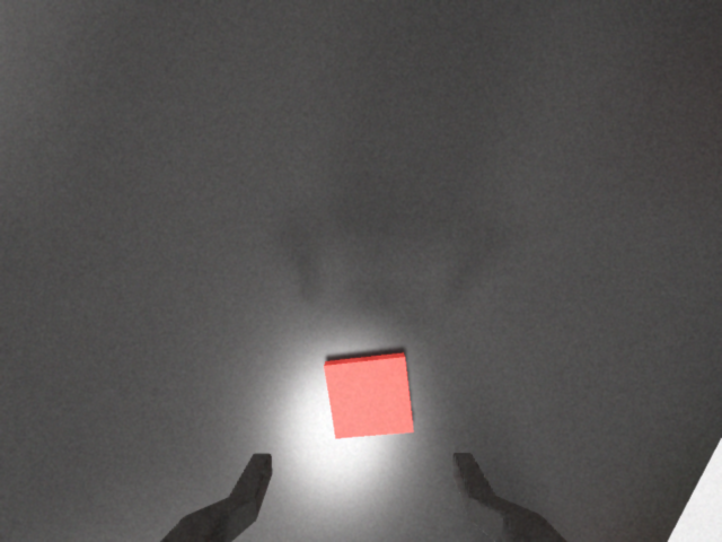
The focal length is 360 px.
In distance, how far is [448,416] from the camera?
223mm

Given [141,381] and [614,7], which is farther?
[141,381]

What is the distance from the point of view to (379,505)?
9.25 inches

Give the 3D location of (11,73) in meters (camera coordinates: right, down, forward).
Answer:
(-0.193, -0.109, 0.198)

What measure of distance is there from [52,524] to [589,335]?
0.37 meters

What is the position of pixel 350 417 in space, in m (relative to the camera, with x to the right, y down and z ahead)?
(-0.007, 0.089, 0.219)

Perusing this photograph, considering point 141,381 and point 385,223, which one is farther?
point 141,381

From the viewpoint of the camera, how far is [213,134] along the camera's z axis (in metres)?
0.20

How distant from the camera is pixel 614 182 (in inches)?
7.79

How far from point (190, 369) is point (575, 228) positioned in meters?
0.24

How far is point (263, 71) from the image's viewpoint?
19.4 centimetres

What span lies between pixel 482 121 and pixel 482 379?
15.0cm

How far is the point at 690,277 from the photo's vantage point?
0.20 m

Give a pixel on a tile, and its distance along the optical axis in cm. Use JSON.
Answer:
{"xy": [369, 395], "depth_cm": 21.6}

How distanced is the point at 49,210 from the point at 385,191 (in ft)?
0.65

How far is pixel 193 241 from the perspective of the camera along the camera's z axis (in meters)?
0.21

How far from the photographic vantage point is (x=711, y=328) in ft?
0.69
